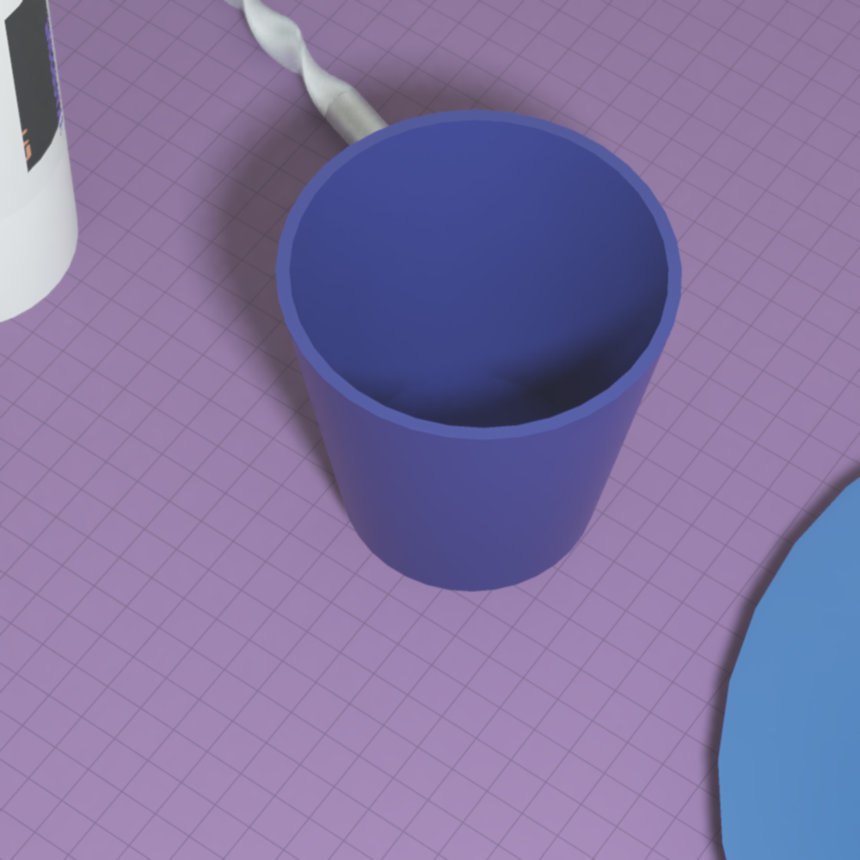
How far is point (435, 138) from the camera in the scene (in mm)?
710

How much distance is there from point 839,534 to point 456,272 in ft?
0.365

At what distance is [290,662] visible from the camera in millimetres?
731

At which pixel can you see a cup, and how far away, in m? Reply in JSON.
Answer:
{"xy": [476, 331], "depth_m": 0.759}

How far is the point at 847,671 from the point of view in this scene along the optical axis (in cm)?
71.7

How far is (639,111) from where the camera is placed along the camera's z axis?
2.700ft

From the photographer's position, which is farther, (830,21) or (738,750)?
(830,21)

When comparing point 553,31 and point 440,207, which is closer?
point 440,207

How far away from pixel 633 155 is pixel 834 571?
14.5 cm

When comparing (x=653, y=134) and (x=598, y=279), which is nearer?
(x=598, y=279)

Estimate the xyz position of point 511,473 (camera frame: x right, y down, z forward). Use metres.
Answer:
(0.018, 0.010, 0.678)

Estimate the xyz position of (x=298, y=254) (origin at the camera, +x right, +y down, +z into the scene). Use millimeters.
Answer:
(-29, -39, 693)

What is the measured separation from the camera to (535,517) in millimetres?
706

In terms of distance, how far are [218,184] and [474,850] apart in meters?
0.201

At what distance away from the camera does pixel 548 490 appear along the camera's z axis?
69.4 centimetres

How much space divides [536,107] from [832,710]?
19.9 centimetres

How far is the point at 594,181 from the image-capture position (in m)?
0.708

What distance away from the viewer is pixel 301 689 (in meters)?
0.727
